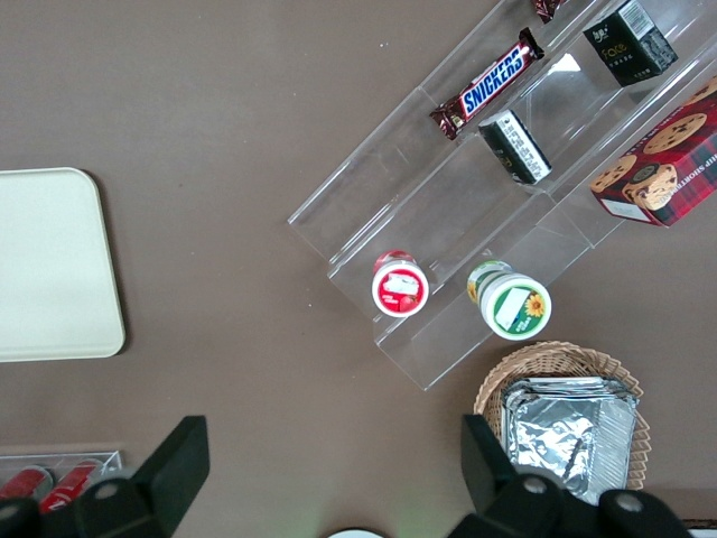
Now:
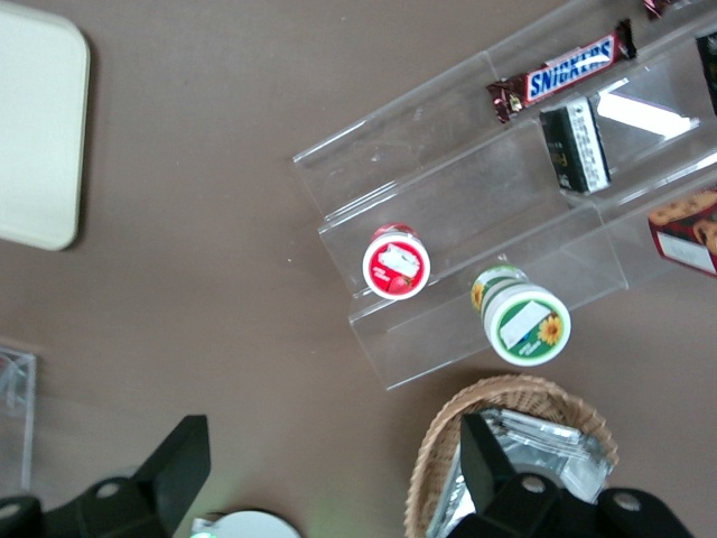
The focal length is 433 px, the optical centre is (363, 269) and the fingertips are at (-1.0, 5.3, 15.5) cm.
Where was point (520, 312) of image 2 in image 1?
[506, 299]
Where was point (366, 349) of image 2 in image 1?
[397, 361]
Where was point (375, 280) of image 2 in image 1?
[387, 305]
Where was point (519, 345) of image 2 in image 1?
[514, 325]
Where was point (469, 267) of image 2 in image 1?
[462, 268]
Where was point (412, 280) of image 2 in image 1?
[416, 297]
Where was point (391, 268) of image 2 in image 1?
[396, 292]
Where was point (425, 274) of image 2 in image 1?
[425, 288]
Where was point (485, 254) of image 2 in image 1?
[472, 254]
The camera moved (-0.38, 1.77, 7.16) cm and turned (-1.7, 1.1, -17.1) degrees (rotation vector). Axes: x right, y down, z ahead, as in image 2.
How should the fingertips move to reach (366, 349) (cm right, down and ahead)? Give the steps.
In image 1: (397, 361)
Lens distortion: small
Without the rotation = (397, 361) rotated by (1.7, -1.1, 17.1) degrees = (362, 352)
Shift in x = 362 - 366 = -4 px, too small to triangulate
Estimated depth: about 39.2 cm
Right of the camera = (x - centre x) * depth / focal length = (366 - 363) * 39.2 / 433 = 0.3 cm
Down from the camera = (y - centre y) * depth / focal length = (349 - 269) * 39.2 / 433 = 7.2 cm
Offset = (right, down, depth) - fingertips = (0.3, 7.2, 39.2) - (-1.0, 5.3, 15.5) = (1.3, 1.9, 23.7) cm
Is that point where the fingertips would close? no
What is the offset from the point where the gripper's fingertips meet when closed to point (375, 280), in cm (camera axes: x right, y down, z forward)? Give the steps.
In image 1: (387, 305)
Lens distortion: small
Without the rotation = (387, 305) rotated by (1.7, -1.1, 17.1) degrees = (369, 296)
Shift in y = 296 - 280 = 16 px
Pixels from centre = 296 - 269 = 27 px
Depth = (focal length * move down - pixels from centre * move ahead) / shift = (433 * 1.77 - 27 * 7.16) / 16 = (766.41 - 193.32) / 16 = 573.09 / 16 = 35.8 cm
Right of the camera = (x - centre x) * depth / focal length = (375 - 363) * 35.8 / 433 = 1.0 cm
Down from the camera = (y - centre y) * depth / focal length = (280 - 269) * 35.8 / 433 = 0.9 cm
Offset = (right, down, depth) - fingertips = (1.0, 0.9, 35.8) - (-1.0, 5.3, 15.5) = (2.0, -4.4, 20.3) cm
Is that point where the fingertips would close? no
